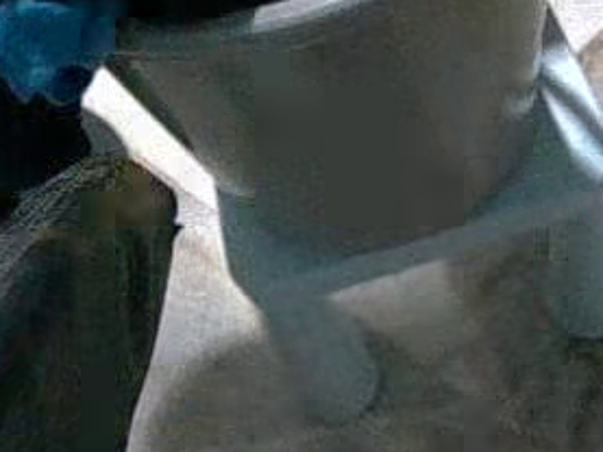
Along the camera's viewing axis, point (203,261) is 958 millimeters out.
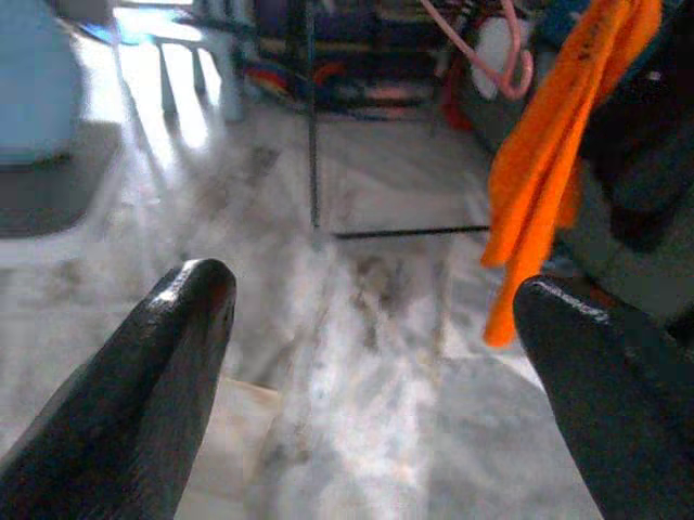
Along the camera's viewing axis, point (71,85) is 646 millimeters out.
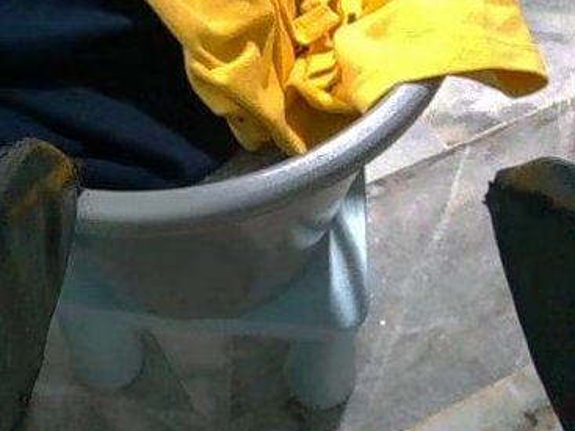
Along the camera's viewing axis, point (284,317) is 563 millimeters out.
